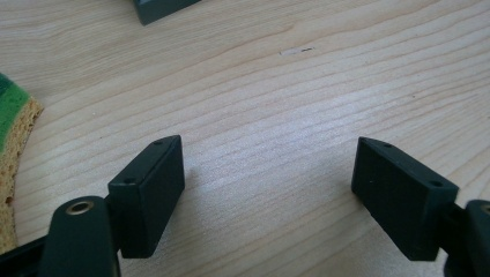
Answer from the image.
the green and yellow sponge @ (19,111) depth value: 4 inches
